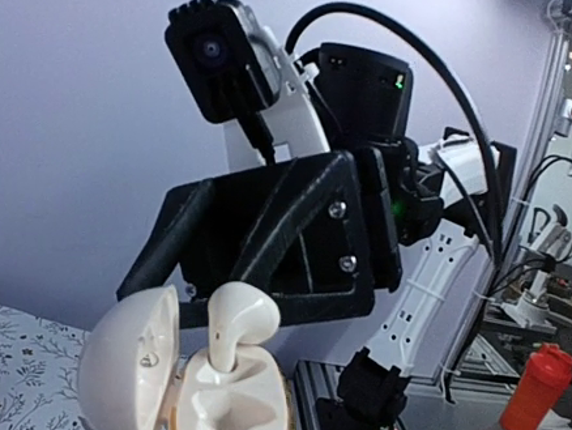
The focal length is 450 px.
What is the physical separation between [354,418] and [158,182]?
443 mm

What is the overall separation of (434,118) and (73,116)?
1.855 ft

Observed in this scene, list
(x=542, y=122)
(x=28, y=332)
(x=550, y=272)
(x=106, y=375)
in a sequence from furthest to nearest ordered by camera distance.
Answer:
1. (x=550, y=272)
2. (x=542, y=122)
3. (x=28, y=332)
4. (x=106, y=375)

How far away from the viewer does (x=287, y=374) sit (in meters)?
0.772

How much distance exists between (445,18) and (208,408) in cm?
71.7

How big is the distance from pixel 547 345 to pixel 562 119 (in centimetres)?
39.7

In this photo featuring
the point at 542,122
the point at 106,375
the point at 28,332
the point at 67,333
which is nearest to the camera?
the point at 106,375

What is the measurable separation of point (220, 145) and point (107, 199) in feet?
0.643

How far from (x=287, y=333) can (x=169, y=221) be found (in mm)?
622

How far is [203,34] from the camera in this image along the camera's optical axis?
0.167 m

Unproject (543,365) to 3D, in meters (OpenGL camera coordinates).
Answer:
(0.456, -0.252, -0.662)

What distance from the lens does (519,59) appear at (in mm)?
668

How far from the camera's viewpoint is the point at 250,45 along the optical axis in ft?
0.547

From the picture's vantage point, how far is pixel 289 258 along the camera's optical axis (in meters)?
0.171

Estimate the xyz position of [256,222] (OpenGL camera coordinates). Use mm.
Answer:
(-9, -2, -140)

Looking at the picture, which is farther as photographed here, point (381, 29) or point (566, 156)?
point (566, 156)

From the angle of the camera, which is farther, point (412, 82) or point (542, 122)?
point (542, 122)

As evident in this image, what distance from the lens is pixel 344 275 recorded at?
6.49 inches

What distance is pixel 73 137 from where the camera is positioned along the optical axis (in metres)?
0.629

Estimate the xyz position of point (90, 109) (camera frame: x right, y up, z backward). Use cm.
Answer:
(-29.4, 16.4, -62.1)

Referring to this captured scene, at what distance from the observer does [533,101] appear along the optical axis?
688mm

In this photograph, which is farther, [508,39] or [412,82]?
[508,39]

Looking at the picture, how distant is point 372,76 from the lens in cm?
23.9
